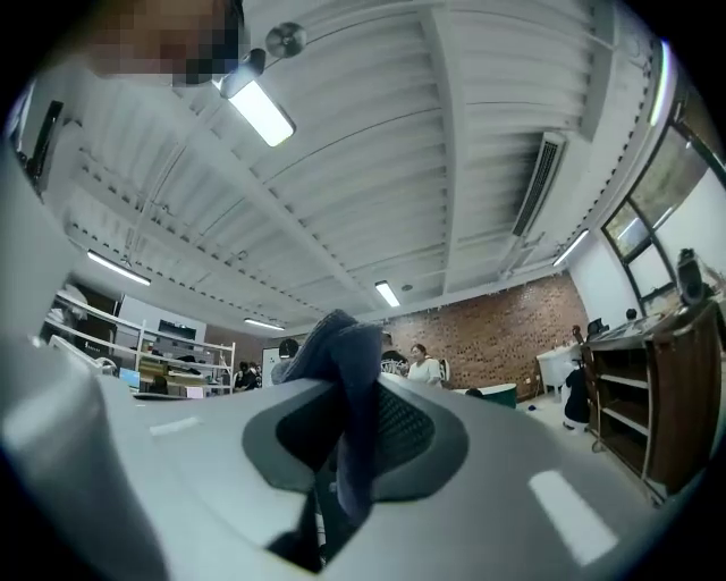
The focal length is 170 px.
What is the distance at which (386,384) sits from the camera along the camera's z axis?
85 millimetres

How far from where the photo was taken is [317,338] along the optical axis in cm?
8.9

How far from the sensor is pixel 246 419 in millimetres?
45

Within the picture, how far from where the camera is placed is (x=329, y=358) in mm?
88

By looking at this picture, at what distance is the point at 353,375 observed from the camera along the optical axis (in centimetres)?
8.7

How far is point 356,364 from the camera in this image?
0.088 metres
